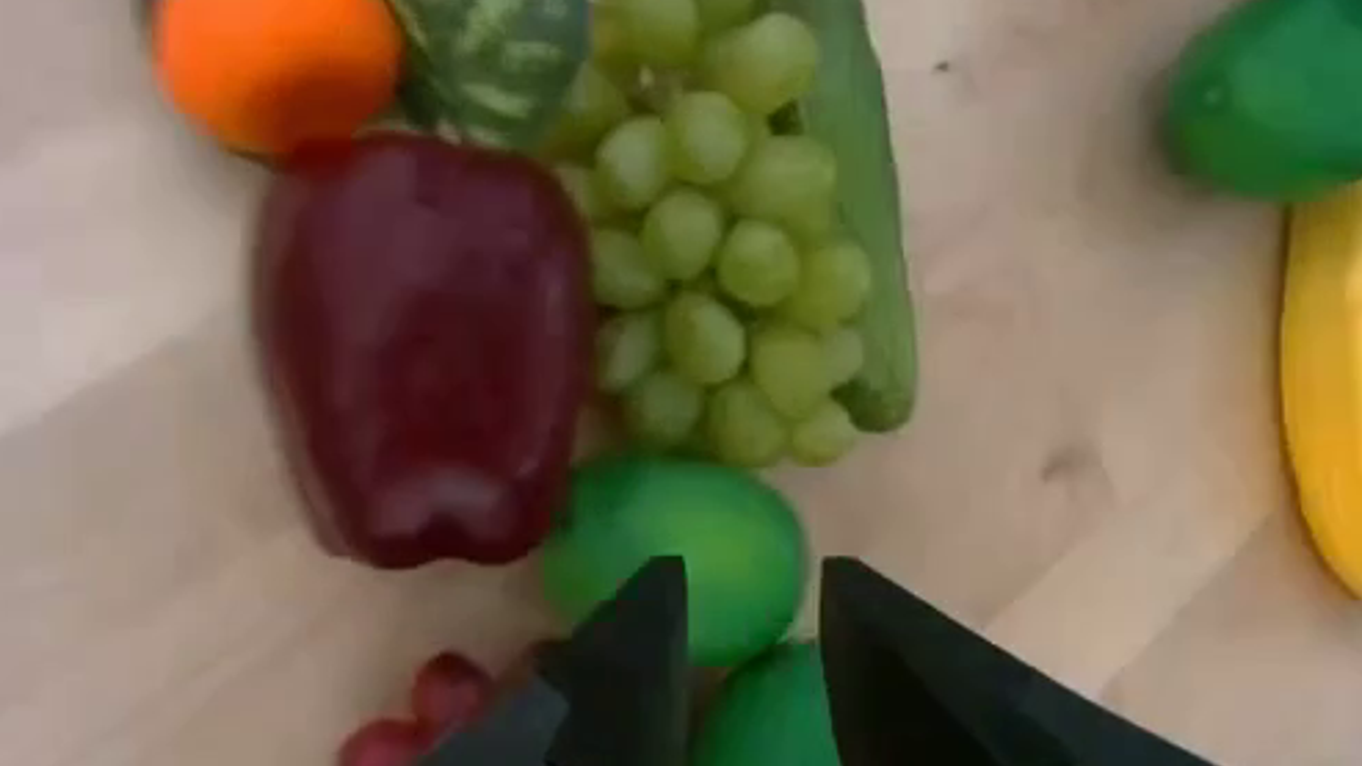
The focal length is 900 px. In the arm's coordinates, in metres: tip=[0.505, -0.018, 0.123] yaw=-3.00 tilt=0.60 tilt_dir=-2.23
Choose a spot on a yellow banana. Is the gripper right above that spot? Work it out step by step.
Yellow banana: pixel (1344, 313)
Where the gripper would land: (495, 545)
Offset right in the picture ≈ 0.288 m
Offset up in the picture ≈ 0.075 m
Picture right, in the arm's axes = (cos(yaw), sin(yaw)) = (cos(-3.00), sin(-3.00)) = (-0.990, -0.141)
Picture up, in the arm's axes = (-sin(yaw), cos(yaw)) = (0.141, -0.990)
Move = offset right × picture right + offset up × picture up = 0.288 × (-0.990, -0.141) + 0.075 × (0.141, -0.990) = (-0.275, -0.115) m
Target = tip + move = (0.505, -0.018) + (-0.275, -0.115) = (0.230, -0.133) m
Length of the move = √((-0.275)² + (-0.115)²) = 0.298 m
Lined up (within 0.02 m)? 0.298 ≥ 0.02, so no
